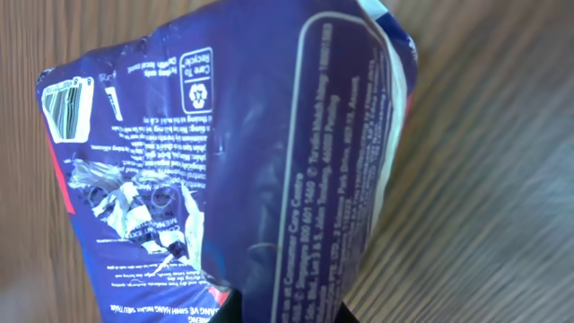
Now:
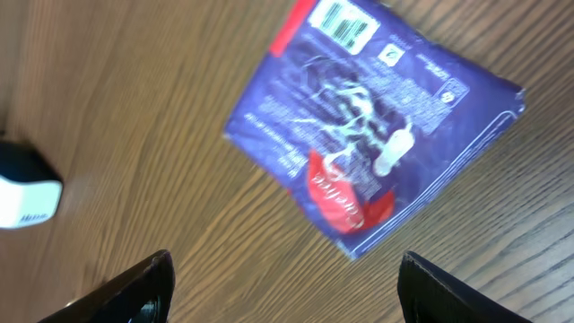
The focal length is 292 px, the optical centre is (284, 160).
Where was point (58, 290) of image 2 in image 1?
out of view
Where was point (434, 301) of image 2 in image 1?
on the gripper
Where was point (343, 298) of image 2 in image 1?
out of view
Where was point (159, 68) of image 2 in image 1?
[27, 151]
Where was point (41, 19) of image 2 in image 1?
out of view
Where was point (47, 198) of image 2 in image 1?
out of view
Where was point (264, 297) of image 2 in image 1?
out of view
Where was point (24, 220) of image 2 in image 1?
out of view
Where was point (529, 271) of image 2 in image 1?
out of view
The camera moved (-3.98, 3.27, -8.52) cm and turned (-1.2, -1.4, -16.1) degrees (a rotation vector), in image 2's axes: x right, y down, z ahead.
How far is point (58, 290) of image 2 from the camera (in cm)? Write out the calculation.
Match in image 1: out of view, so can't triangulate
Depth ≈ 49.7 cm
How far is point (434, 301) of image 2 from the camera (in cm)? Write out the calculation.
Match in image 1: it moves with the camera, so can't triangulate
Depth ≈ 7.3 cm
